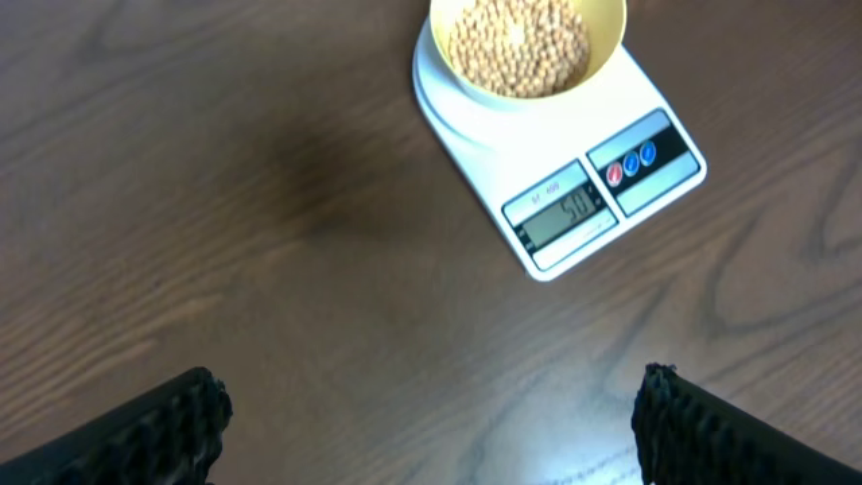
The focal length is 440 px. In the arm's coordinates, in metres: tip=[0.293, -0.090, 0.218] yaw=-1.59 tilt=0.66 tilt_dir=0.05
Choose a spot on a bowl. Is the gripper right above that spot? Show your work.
Bowl: at (612, 20)
Spot straight below the gripper: (450, 352)
Gap right in the image ≈ 0.104 m
Gap up in the image ≈ 0.207 m
Image right, in the arm's axes = (cos(yaw), sin(yaw)) = (cos(-1.59), sin(-1.59)) = (-0.019, -1.000)
Image up, in the arm's axes = (-sin(yaw), cos(yaw)) = (1.000, -0.019)
Move = gap right × image right + gap up × image up = 0.104 × (-0.019, -1.000) + 0.207 × (1.000, -0.019) = (0.205, -0.108) m
Target = tip + move = (0.293, -0.090) + (0.205, -0.108) = (0.498, -0.198) m
Length of the move = √(0.205² + (-0.108)²) = 0.232 m
Lined up (within 0.02 m)? 0.232 ≥ 0.02, so no
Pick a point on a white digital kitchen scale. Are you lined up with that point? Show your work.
White digital kitchen scale: at (575, 167)
Spot straight below the gripper: (450, 352)
Gap right in the image ≈ 0.091 m
Gap up in the image ≈ 0.130 m
Image right, in the arm's axes = (cos(yaw), sin(yaw)) = (cos(-1.59), sin(-1.59)) = (-0.019, -1.000)
Image up, in the arm's axes = (-sin(yaw), cos(yaw)) = (1.000, -0.019)
Move = gap right × image right + gap up × image up = 0.091 × (-0.019, -1.000) + 0.130 × (1.000, -0.019) = (0.128, -0.093) m
Target = tip + move = (0.293, -0.090) + (0.128, -0.093) = (0.421, -0.183) m
Length of the move = √(0.128² + (-0.093)²) = 0.158 m
Lined up (within 0.02 m)? 0.158 ≥ 0.02, so no
